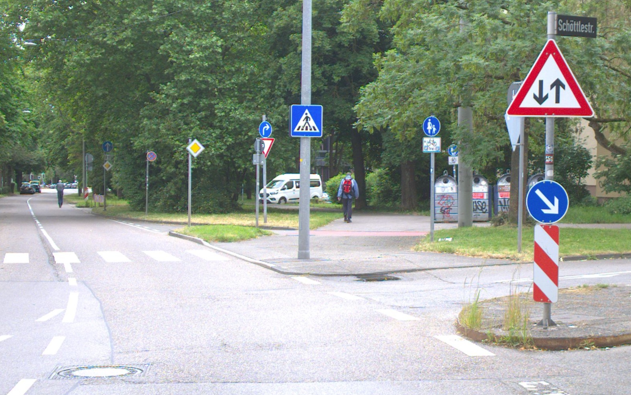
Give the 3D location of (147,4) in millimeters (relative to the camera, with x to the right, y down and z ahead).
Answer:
(-7760, -8878, 62634)

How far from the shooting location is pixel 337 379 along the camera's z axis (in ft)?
35.0

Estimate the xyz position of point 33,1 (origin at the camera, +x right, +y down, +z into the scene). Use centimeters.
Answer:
(-1291, -891, 6205)

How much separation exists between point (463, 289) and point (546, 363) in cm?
785

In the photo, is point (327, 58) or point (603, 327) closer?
point (603, 327)

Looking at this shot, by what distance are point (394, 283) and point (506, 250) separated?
5711 millimetres

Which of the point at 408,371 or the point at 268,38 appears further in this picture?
the point at 268,38

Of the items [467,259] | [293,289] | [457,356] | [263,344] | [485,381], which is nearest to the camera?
[485,381]

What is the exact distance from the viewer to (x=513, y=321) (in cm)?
1315

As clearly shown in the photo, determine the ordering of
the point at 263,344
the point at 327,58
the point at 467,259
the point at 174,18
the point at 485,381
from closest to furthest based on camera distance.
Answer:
the point at 485,381
the point at 263,344
the point at 467,259
the point at 174,18
the point at 327,58

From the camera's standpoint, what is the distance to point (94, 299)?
18248 millimetres

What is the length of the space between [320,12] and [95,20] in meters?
11.5

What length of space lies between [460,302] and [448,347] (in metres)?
4.90

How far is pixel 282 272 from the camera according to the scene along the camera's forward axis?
77.2 feet

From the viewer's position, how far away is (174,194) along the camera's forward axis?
62734mm

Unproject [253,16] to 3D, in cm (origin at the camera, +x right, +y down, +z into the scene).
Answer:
(-276, -800, 6021)

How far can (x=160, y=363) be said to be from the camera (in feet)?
37.7

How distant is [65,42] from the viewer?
70.1 metres

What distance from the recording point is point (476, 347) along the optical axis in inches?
499

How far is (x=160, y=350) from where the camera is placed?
12547mm

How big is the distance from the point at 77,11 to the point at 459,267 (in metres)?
43.6

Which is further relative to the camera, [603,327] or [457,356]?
[603,327]

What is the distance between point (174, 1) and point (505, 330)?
1905 inches
